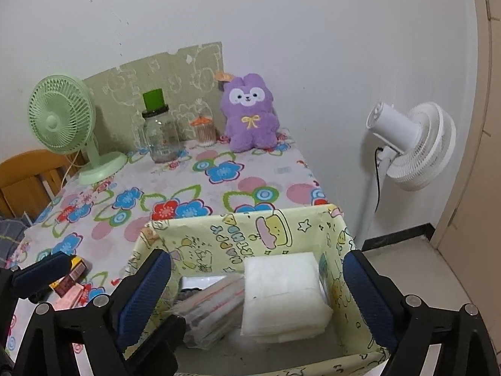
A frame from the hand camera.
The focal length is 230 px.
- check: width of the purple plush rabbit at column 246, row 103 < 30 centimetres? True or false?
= True
